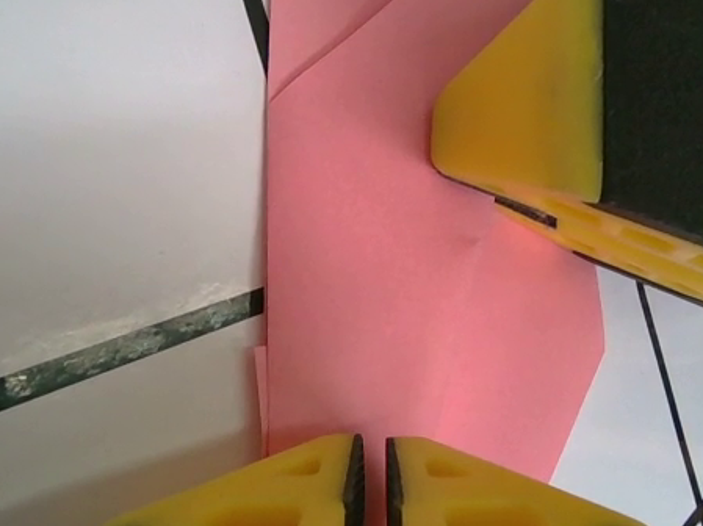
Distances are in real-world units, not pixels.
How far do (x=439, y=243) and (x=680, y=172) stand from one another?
55mm

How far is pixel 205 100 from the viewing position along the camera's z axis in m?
0.099

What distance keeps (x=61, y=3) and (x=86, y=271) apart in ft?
0.126

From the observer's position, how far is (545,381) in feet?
0.461

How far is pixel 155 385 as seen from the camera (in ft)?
0.294

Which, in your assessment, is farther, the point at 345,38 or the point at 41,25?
the point at 345,38

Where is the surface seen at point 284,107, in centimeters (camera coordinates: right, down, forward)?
(-1.2, -2.7, 10.7)

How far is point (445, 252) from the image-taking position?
4.93 inches

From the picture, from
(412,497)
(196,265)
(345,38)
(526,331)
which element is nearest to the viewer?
(412,497)

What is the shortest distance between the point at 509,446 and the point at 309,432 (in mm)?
50

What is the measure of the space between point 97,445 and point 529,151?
0.239 ft

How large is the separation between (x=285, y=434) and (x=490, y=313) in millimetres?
54

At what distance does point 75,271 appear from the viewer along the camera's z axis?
8.5cm

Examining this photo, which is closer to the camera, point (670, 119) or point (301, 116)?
point (670, 119)

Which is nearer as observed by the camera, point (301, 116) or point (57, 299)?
point (57, 299)

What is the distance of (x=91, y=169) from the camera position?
87 millimetres

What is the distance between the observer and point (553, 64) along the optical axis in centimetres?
8.6

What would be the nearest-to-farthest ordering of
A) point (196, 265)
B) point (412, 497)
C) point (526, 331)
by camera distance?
1. point (412, 497)
2. point (196, 265)
3. point (526, 331)

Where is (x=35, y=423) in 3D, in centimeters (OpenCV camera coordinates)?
(-4.0, 2.0, 8.0)

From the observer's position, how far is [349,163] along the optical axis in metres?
0.115

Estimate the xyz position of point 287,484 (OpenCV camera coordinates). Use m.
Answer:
(-0.008, 0.027, 0.076)

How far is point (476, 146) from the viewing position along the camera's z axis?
0.102 m

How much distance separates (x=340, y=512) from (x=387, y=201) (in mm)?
63
